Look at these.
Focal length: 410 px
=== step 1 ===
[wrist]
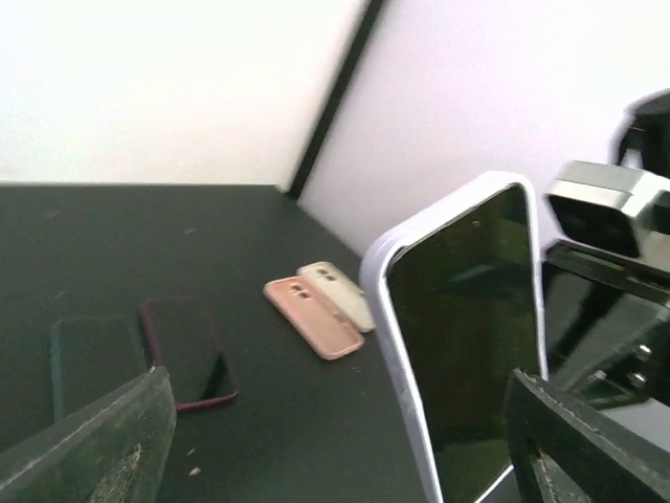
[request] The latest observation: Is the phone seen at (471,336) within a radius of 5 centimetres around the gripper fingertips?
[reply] no
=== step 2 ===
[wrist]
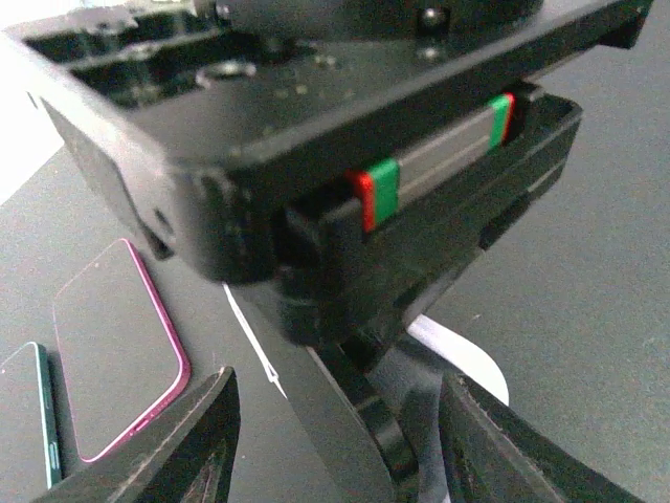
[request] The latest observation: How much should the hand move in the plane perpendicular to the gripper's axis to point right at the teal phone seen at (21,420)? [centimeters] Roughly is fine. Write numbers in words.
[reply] left by nineteen centimetres and down by twelve centimetres
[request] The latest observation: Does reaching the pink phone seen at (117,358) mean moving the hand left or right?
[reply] left
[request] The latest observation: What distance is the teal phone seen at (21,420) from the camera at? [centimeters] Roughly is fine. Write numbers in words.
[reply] twenty-four centimetres
